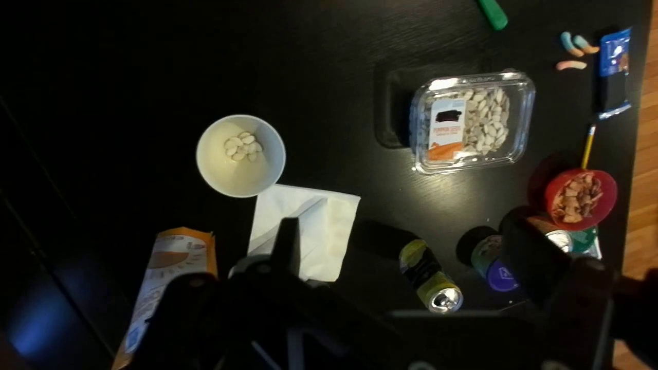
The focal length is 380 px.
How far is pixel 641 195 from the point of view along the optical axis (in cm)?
178.0

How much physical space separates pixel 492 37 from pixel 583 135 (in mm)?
265

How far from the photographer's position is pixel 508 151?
603 mm

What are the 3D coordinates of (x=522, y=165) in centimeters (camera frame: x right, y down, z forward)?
(33.9, -3.8, 67.0)

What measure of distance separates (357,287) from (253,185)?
290mm

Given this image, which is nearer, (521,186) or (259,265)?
(259,265)

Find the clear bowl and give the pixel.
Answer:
(471, 124)

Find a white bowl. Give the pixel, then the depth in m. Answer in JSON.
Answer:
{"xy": [242, 177], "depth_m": 0.548}

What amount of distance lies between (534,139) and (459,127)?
201 mm

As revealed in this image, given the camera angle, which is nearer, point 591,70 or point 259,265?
point 259,265

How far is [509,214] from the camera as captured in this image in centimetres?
70.5

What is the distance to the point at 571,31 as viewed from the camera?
0.591 m

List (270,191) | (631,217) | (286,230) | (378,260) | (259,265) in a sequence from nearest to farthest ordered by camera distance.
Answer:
(259,265)
(286,230)
(270,191)
(378,260)
(631,217)

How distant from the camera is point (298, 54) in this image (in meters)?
0.530

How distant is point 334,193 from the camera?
24.08 inches

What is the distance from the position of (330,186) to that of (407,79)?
8.03 inches

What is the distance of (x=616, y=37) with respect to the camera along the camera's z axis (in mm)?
600

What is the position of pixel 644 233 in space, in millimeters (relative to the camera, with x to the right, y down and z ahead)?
(1554, 229, 1878)

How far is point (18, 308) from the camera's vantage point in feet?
2.023
